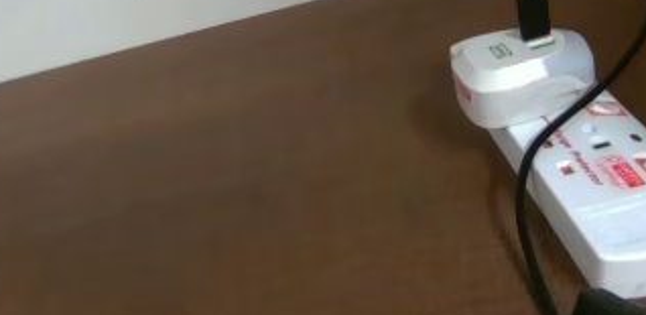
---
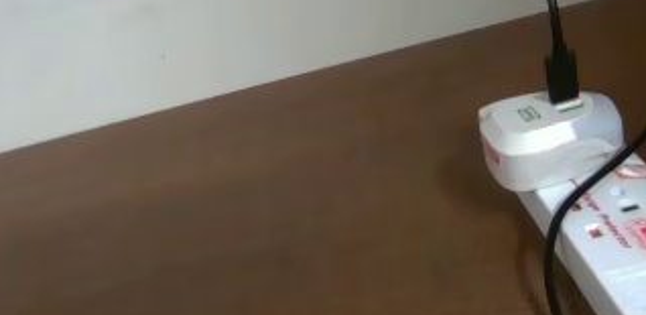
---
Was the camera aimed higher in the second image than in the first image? yes
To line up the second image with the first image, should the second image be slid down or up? up
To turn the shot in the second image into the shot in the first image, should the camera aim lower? yes
